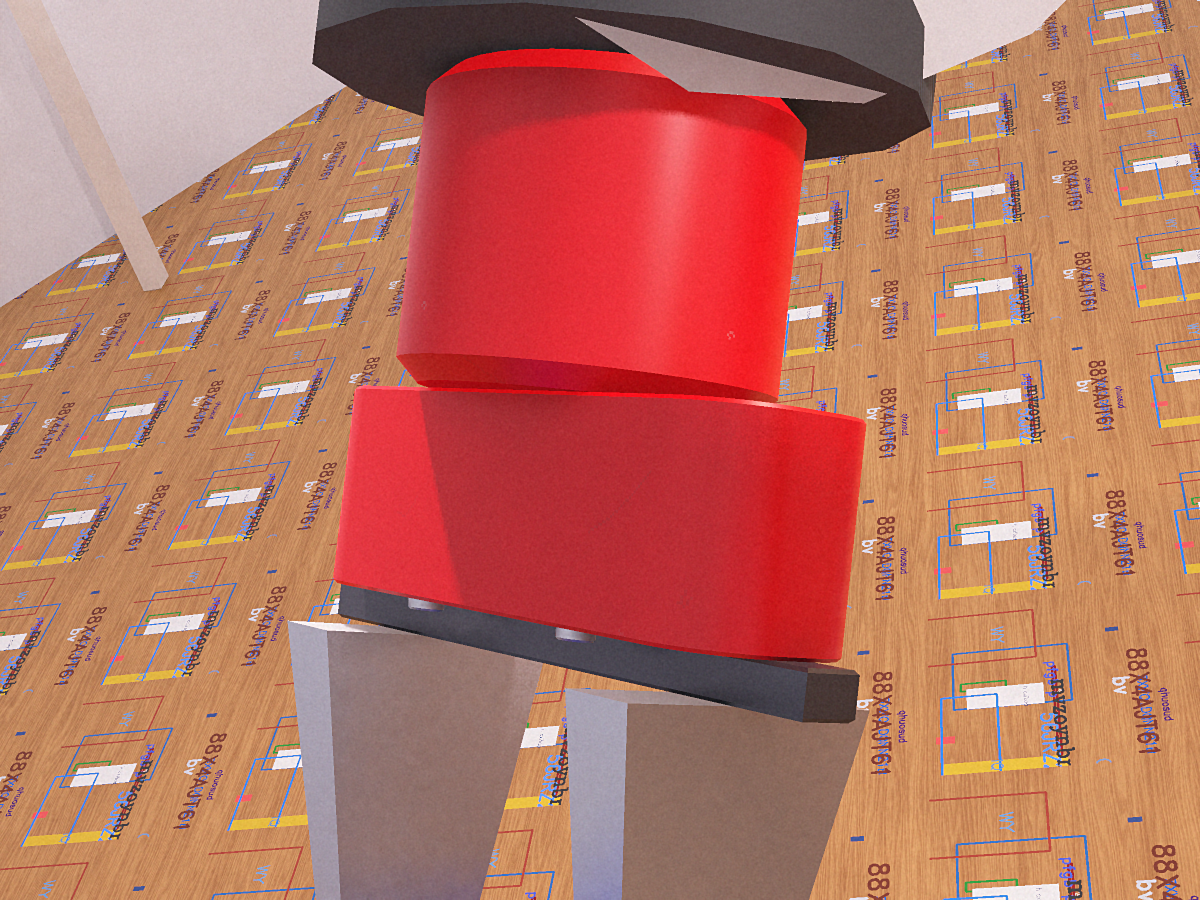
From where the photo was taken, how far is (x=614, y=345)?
21.9 centimetres

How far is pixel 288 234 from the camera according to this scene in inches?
131.56

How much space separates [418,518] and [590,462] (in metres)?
0.038

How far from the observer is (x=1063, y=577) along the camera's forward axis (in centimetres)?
208.9

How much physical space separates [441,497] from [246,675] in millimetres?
2155

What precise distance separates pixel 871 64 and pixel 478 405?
0.217ft

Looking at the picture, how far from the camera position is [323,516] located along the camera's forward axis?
8.462 ft

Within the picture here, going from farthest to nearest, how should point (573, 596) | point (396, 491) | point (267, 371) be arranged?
point (267, 371) > point (396, 491) > point (573, 596)

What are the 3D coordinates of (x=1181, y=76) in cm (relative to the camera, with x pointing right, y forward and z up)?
(93.7, 294.8, 60.2)

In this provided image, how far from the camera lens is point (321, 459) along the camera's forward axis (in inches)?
106.32

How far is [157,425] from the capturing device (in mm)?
2907

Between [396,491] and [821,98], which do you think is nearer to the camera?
[821,98]

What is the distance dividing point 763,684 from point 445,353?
0.188 ft

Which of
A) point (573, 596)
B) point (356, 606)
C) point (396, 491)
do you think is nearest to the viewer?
point (573, 596)

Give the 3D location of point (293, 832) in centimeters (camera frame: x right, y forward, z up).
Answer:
(-34.9, 208.3, -43.6)

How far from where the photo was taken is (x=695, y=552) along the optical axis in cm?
20.5

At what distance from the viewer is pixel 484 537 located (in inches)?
9.25

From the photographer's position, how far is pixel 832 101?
236 mm

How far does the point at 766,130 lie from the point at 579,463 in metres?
0.048

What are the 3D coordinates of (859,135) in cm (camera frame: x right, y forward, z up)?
(3.6, 25.4, 4.4)

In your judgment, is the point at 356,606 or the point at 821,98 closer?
the point at 821,98

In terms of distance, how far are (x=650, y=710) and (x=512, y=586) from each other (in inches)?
1.31
